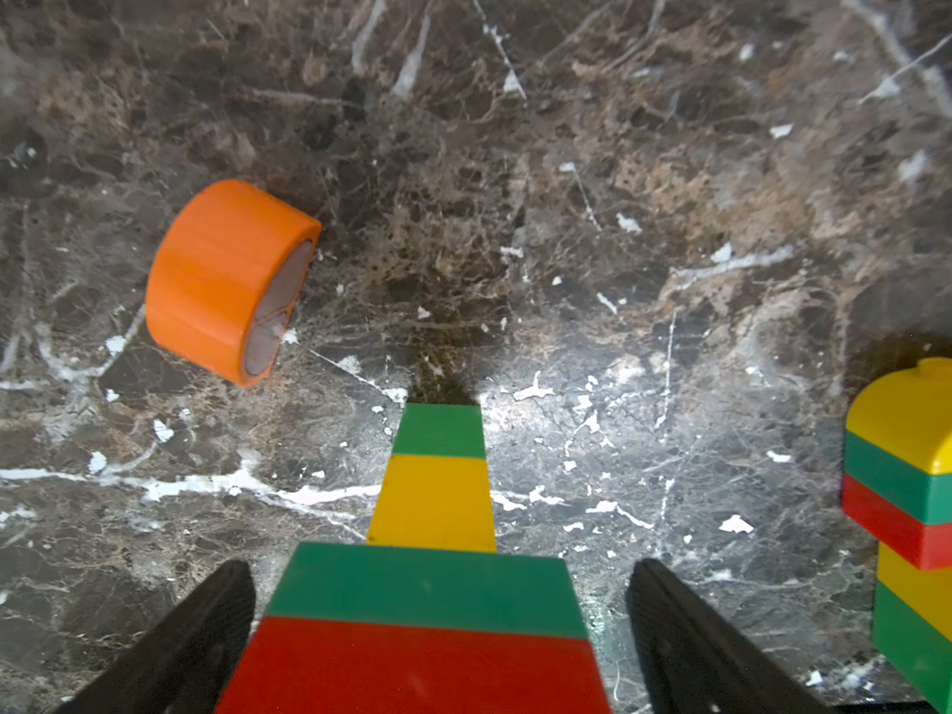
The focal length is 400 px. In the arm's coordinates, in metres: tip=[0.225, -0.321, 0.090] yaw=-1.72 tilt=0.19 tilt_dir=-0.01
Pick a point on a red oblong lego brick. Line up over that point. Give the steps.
Red oblong lego brick: pixel (313, 665)
Going straight down, the gripper lands at: (442, 429)
Offset right in the image ≈ -0.021 m
Offset up in the image ≈ 0.010 m (measured in the arm's xy plane; from this camera angle, the point appears below the landing spot)
Image right, in the arm's axes = (cos(yaw), sin(yaw)) = (cos(-1.72), sin(-1.72)) = (-0.149, -0.989)
Image up, in the arm's axes = (-sin(yaw), cos(yaw)) = (0.989, -0.149)
Move = offset right · image right + offset up · image up = -0.021 · (-0.149, -0.989) + 0.010 · (0.989, -0.149) = (0.013, 0.019) m
Goal = tip + move = (0.225, -0.321) + (0.013, 0.019) = (0.238, -0.302) m
Distance to move = √(0.013² + 0.019²) = 0.023 m
Lined up already (within 0.02 m)? 0.023 ≥ 0.02, so no
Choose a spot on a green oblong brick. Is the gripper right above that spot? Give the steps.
Green oblong brick: pixel (348, 583)
Going straight down, the gripper lands at: (442, 429)
Offset right in the image ≈ -0.018 m
Offset up in the image ≈ 0.011 m (measured in the arm's xy plane; from this camera angle, the point appears below the landing spot)
Image right, in the arm's axes = (cos(yaw), sin(yaw)) = (cos(-1.72), sin(-1.72)) = (-0.149, -0.989)
Image up, in the arm's axes = (-sin(yaw), cos(yaw)) = (0.989, -0.149)
Move = offset right · image right + offset up · image up = -0.018 · (-0.149, -0.989) + 0.011 · (0.989, -0.149) = (0.014, 0.016) m
Goal = tip + move = (0.225, -0.321) + (0.014, 0.016) = (0.239, -0.305) m
Distance to move = √(0.014² + 0.016²) = 0.021 m
Lined up (within 0.02 m)? 0.021 ≥ 0.02, so no
